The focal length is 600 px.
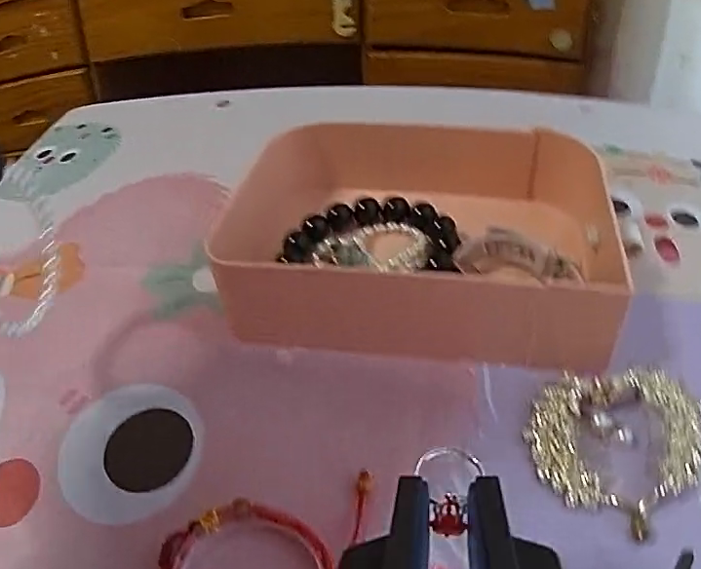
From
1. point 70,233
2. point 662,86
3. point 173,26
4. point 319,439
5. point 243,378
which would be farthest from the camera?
point 173,26

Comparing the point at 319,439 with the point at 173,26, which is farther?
the point at 173,26

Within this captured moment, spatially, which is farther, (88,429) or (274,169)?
(274,169)

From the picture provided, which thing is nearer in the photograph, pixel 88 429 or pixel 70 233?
pixel 88 429

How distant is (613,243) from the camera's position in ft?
0.78

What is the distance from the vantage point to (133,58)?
1000 mm

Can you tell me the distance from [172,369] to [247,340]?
0.04m

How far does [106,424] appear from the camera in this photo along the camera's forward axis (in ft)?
0.80

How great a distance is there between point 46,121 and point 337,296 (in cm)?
104.8

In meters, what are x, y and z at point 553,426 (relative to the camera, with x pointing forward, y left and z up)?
(0.219, -0.079, -0.055)

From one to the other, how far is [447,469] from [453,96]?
0.33 metres

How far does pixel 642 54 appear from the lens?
57.9 centimetres

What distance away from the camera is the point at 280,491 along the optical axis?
0.21m

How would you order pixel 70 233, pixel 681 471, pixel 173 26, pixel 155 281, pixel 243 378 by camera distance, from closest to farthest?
pixel 681 471, pixel 243 378, pixel 155 281, pixel 70 233, pixel 173 26

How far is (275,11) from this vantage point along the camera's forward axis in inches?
33.69

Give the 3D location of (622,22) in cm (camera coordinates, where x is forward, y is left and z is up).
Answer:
(67.1, -34.0, 35.3)

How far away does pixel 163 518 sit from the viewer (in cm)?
20.8

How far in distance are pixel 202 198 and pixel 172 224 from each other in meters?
0.03

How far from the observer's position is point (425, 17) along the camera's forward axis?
0.83 meters

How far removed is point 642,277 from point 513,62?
66.4cm

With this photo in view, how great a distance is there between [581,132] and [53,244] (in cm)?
37.6

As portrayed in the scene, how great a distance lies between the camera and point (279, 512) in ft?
0.67

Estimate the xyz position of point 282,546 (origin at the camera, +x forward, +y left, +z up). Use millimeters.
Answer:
(197, 27, -92)
